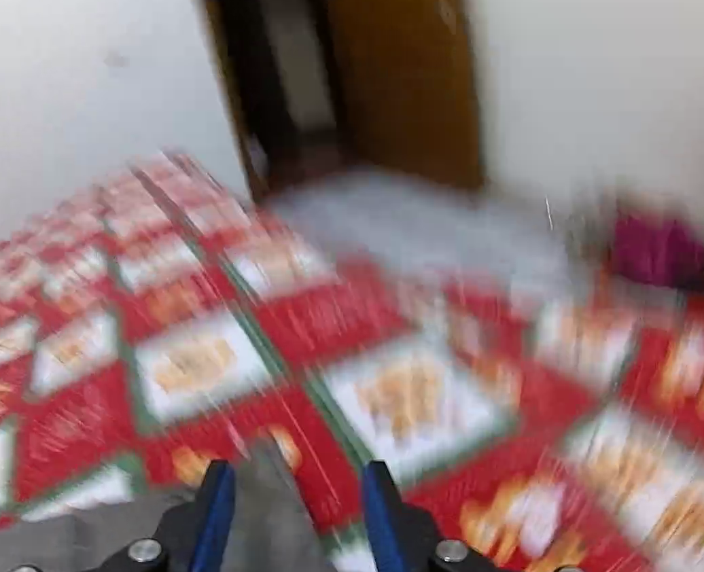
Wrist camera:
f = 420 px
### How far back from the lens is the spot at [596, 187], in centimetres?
roughly 137.9cm

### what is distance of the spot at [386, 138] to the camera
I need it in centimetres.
roughly 228.9cm

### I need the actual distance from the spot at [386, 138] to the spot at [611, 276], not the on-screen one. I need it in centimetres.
roughly 153.8cm

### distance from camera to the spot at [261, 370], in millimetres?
roughly 248mm

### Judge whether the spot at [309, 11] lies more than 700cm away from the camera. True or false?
false

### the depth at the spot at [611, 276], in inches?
roughly 43.0in

